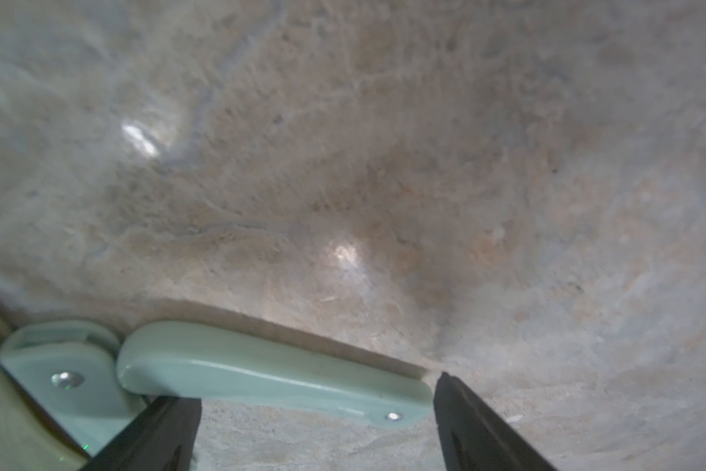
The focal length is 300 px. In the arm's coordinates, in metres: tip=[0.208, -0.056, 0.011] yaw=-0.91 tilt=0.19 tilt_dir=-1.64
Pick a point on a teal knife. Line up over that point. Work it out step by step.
Teal knife: pixel (274, 371)
Where the gripper would land: (321, 385)
Gap right in the picture ≈ -0.013 m
Gap up in the picture ≈ 0.022 m
Picture right, in the arm's axes = (cos(yaw), sin(yaw)) = (cos(-0.91), sin(-0.91)) = (0.614, -0.790)
Picture up, in the arm's axes = (-sin(yaw), cos(yaw)) = (0.790, 0.614)
Move = gap right × picture right + gap up × picture up = -0.013 × (0.614, -0.790) + 0.022 × (0.790, 0.614) = (0.009, 0.024) m
New position = tip + move = (0.208, -0.056) + (0.009, 0.024) = (0.217, -0.032) m
Distance to move = √(0.009² + 0.024²) = 0.026 m
Lined up before moving (within 0.02 m)? 0.026 ≥ 0.02, so no
